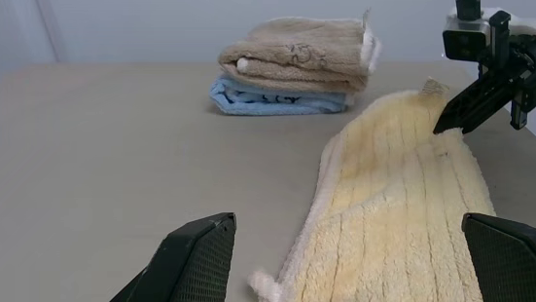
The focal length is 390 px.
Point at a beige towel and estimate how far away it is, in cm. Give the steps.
Pixel: (291, 54)
Opposite edges: (220, 55), (377, 55)
Span in the image = 377 - 220 = 157 px
Physical span: about 15.4 cm
Distance = focal length * physical span / span in the image = 390 * 15.4 / 157 = 38.3 cm
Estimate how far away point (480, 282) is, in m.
0.096
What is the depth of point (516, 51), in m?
0.298
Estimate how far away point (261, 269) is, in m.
0.201
